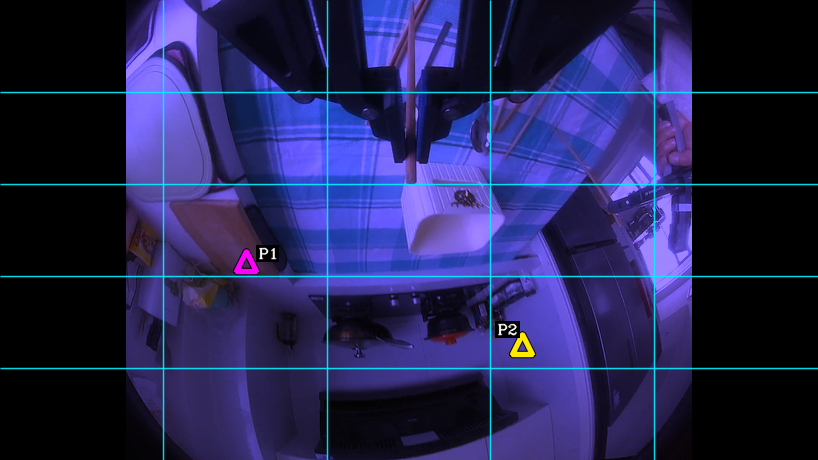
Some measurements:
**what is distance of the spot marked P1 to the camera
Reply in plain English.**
The z-distance from the camera to the spot marked P1 is 435 mm.

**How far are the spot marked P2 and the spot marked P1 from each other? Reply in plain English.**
Between the spot marked P2 and the spot marked P1, the distance is 1286 mm.

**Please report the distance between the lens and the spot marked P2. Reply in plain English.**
From the viewpoint of this photo, the spot marked P2 is 925 mm away.

